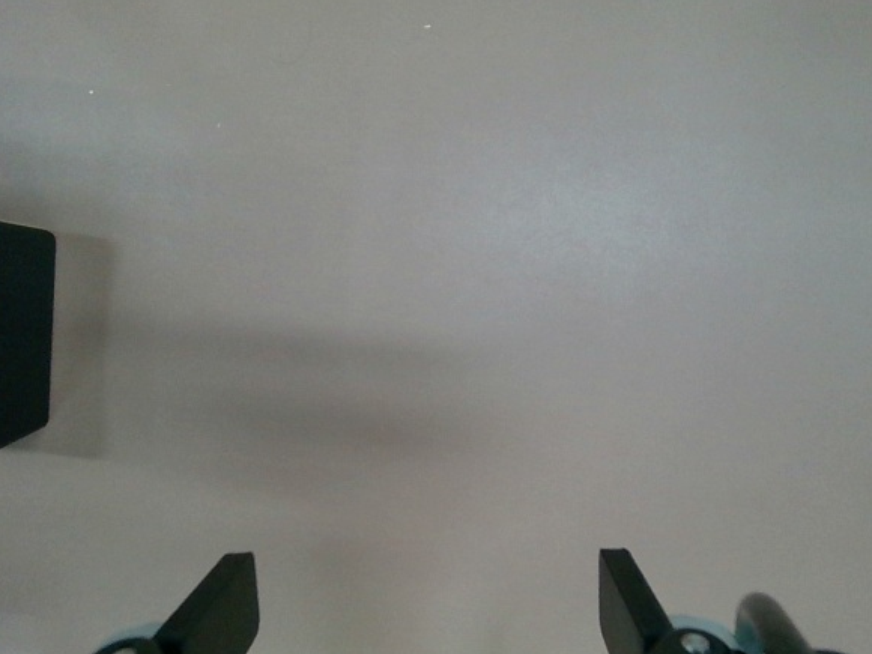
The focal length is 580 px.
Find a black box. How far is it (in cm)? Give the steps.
Position in the image: (17, 254)
Opposite edges: (18, 226), (18, 438)
Apparent size = 438 - 226 = 212 px
Real size: about 21.8 cm
Depth = focal length * real size / apparent size = 580 * 21.8 / 212 = 59.6 cm
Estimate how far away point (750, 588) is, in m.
0.66
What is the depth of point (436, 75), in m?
0.59
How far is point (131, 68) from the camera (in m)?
0.60
